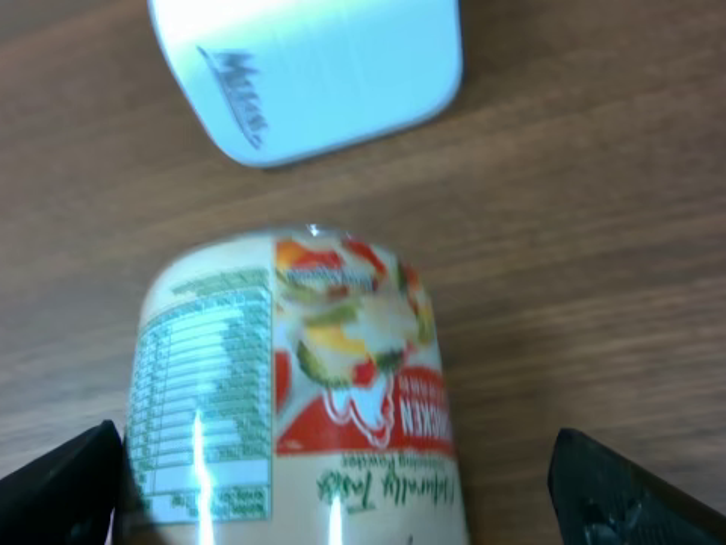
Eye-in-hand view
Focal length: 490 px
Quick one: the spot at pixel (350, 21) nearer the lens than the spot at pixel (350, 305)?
no
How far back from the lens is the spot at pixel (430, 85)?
16.8 centimetres
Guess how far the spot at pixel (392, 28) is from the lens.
14.9 centimetres
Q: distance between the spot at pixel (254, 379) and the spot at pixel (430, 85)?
12.8 centimetres
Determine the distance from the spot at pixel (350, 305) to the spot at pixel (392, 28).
10.5 centimetres
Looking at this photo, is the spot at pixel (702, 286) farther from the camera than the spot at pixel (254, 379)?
yes
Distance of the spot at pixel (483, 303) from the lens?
14.9 centimetres
